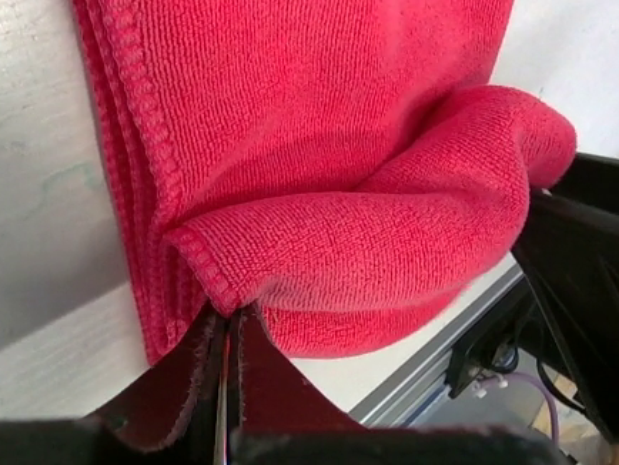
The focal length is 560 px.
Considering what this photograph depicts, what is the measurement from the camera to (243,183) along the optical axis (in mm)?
149

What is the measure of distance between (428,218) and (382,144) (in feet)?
0.12

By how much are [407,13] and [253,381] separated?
123 mm

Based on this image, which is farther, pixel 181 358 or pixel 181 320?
pixel 181 320

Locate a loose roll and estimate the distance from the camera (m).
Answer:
(398,220), 0.152 m

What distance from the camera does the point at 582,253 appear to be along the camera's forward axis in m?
0.17

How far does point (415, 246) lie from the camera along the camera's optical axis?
0.499 ft

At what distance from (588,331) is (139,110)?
15.1 cm

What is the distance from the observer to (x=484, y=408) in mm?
573

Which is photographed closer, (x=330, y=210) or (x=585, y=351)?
(x=330, y=210)

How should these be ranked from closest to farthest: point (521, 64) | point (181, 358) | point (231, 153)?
point (181, 358)
point (231, 153)
point (521, 64)

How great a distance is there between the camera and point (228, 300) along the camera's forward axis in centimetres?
12.8

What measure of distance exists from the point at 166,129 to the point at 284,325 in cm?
6.3

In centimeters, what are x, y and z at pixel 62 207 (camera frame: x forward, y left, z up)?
(12.4, 5.7, 0.6)

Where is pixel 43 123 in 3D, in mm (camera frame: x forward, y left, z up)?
(111, 55, 23)

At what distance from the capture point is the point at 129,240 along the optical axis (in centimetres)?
13.9

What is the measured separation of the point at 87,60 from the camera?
0.11 m

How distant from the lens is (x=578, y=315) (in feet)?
0.60
